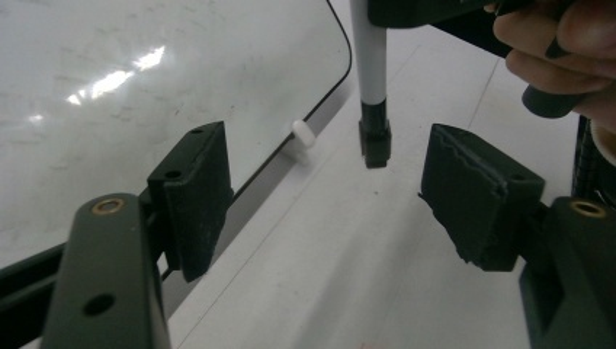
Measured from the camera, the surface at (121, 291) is 2.0 inches away.
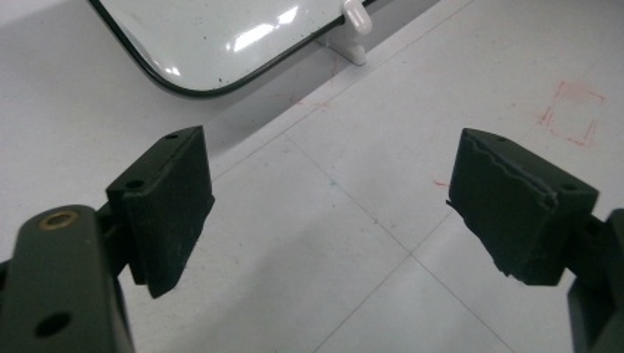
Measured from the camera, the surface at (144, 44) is 5.6 inches away.
